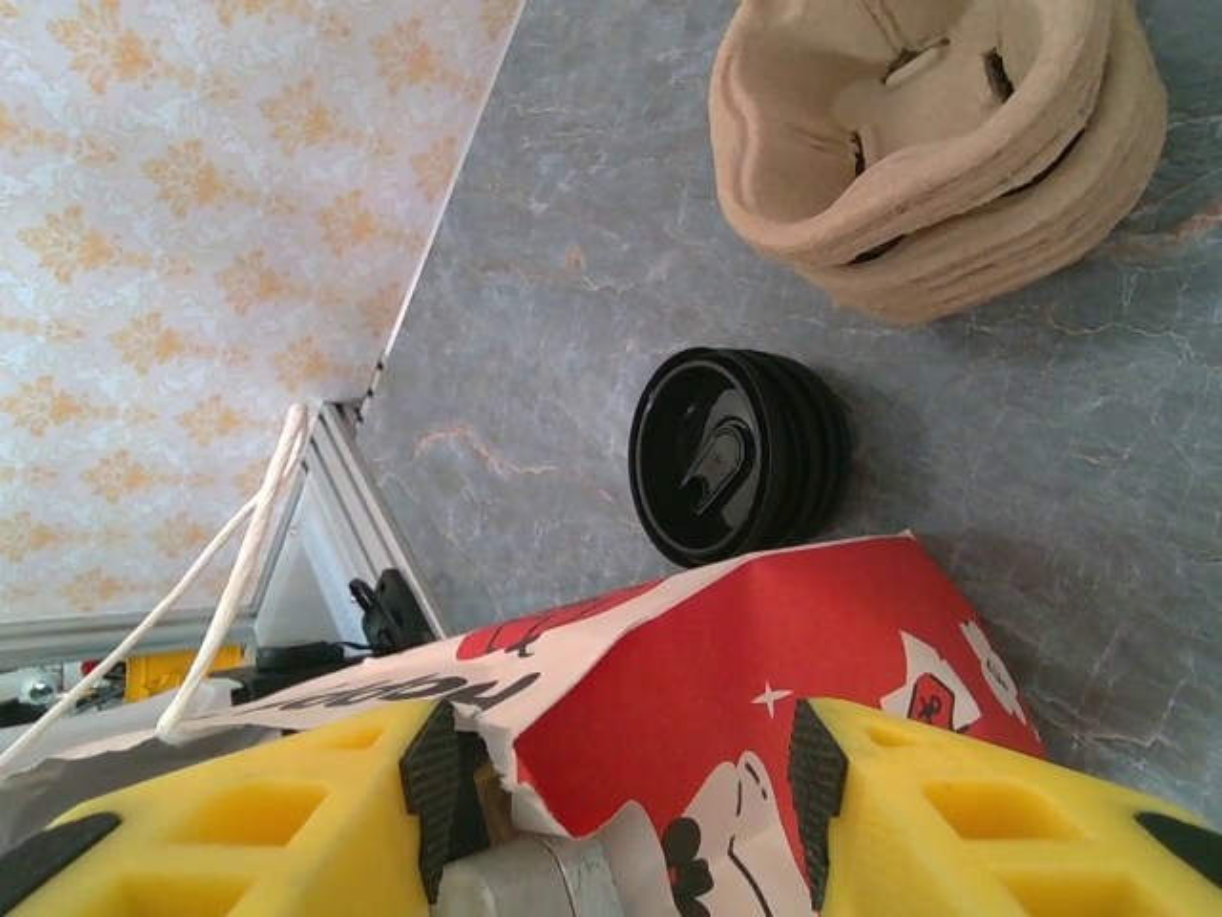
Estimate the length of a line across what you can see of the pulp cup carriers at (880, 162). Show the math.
Real span: about 12.0 cm
Edges: (715, 162), (1158, 162)
Span in the image = 1158 - 715 = 443 px
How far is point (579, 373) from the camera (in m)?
0.45
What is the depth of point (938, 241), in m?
0.21
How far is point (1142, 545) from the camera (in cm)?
24.3
